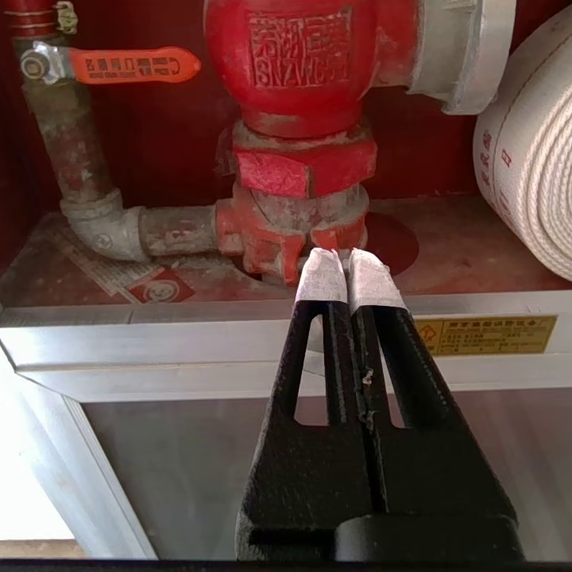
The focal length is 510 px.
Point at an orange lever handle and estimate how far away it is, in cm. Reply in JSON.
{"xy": [166, 64], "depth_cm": 27.2}
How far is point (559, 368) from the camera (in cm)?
35.5
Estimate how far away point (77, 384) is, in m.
0.361
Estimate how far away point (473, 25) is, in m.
0.260
